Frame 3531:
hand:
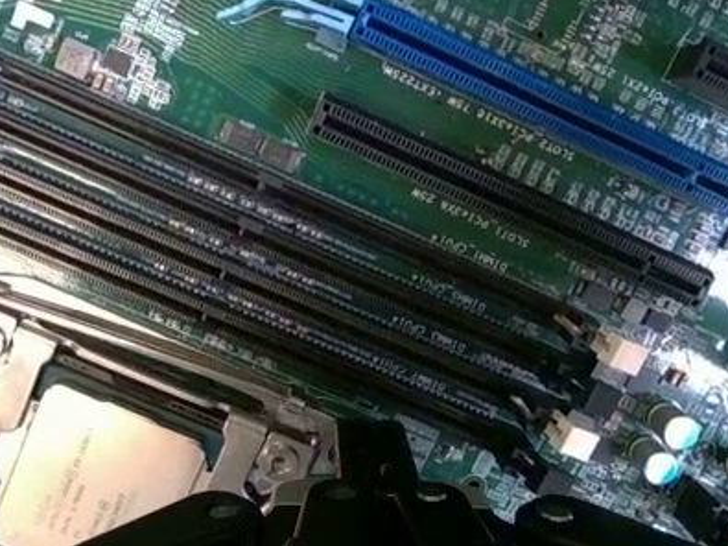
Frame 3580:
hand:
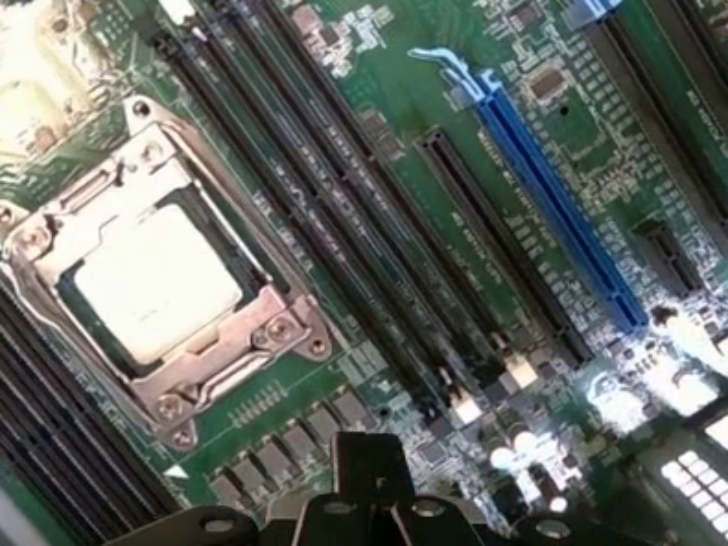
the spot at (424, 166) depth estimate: 22.9 centimeters
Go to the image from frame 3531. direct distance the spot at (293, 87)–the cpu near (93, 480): 9.5 centimeters
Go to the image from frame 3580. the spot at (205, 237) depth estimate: 22.3 centimeters
